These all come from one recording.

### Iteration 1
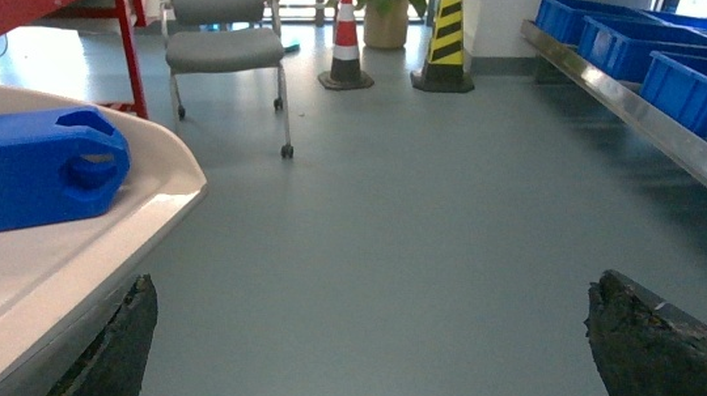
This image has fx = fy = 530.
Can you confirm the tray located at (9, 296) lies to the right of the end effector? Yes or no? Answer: No

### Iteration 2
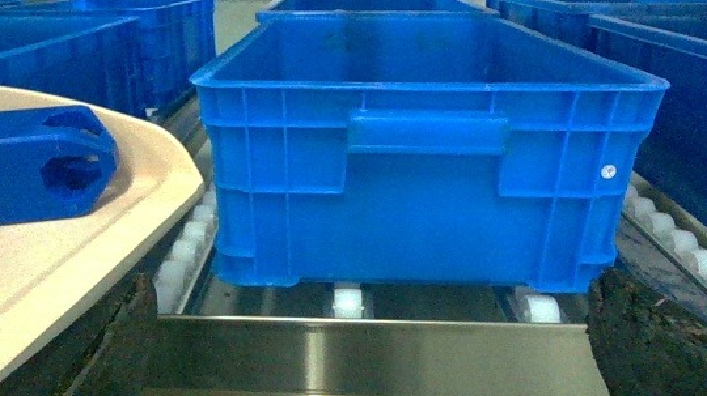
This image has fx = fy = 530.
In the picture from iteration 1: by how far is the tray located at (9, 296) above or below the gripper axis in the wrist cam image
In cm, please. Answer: In the tool frame, the tray located at (9, 296)'s up/down displacement from the approach line is 8.5 centimetres down.
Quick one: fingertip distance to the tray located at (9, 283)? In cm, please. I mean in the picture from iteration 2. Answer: The separation between the fingertips and the tray located at (9, 283) measures 18.4 centimetres.
